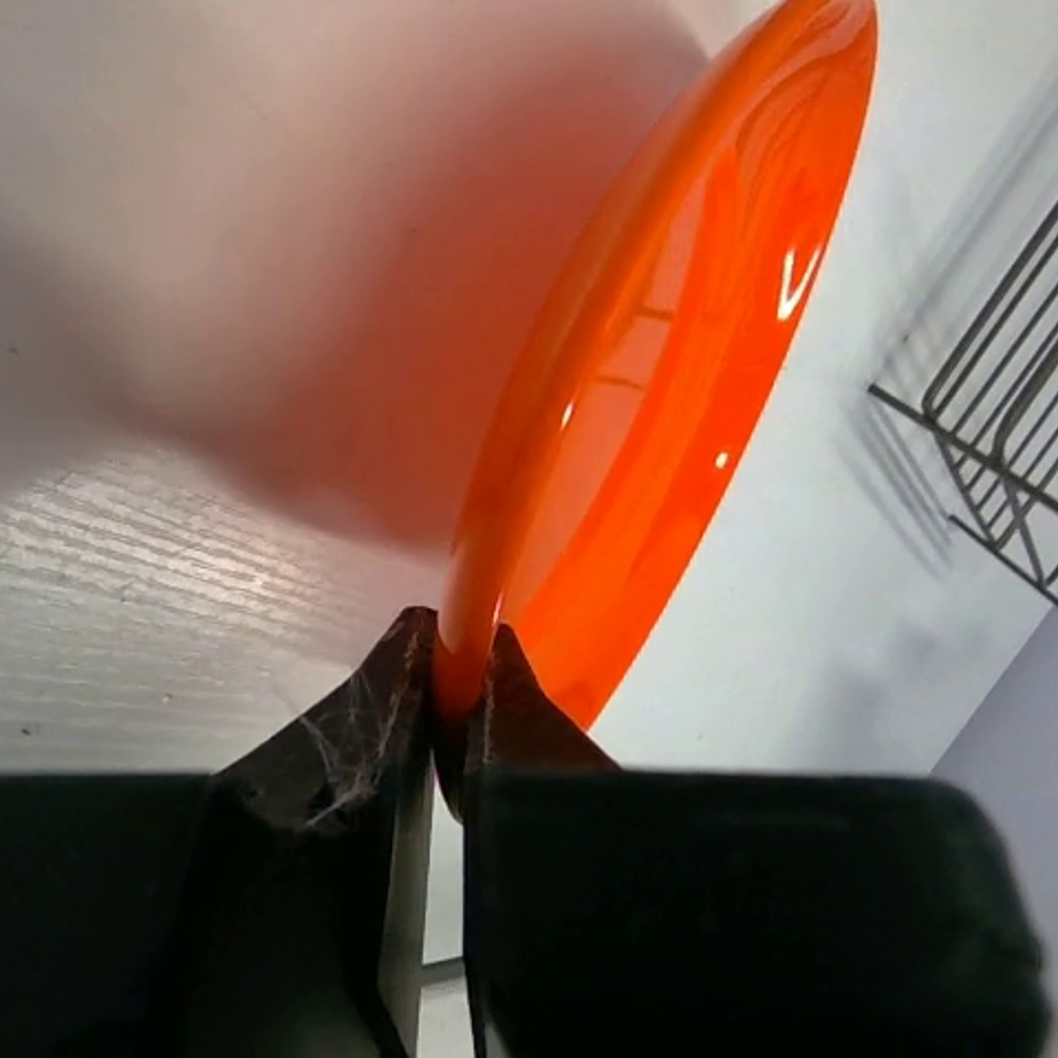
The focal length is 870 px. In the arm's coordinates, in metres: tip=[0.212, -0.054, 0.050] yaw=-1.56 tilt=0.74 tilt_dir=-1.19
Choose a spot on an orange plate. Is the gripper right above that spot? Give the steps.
Orange plate: at (646, 373)
Going straight down, the gripper lands at: (330, 525)
Gap right in the image: about 0.068 m
Gap up in the image: about 0.020 m
Image right, in the arm's axes = (cos(yaw), sin(yaw)) = (cos(-1.56), sin(-1.56)) = (0.011, -1.000)
Image up, in the arm's axes = (-sin(yaw), cos(yaw)) = (1.000, 0.011)
Move = gap right * image right + gap up * image up = 0.068 * (0.011, -1.000) + 0.020 * (1.000, 0.011) = (0.021, -0.068) m
Goal = tip + move = (0.212, -0.054) + (0.021, -0.068) = (0.233, -0.122) m
Distance to move = sqrt(0.021^2 + (-0.068)^2) = 0.071 m
Lined up (within 0.02 m)? 0.071 >= 0.02, so no
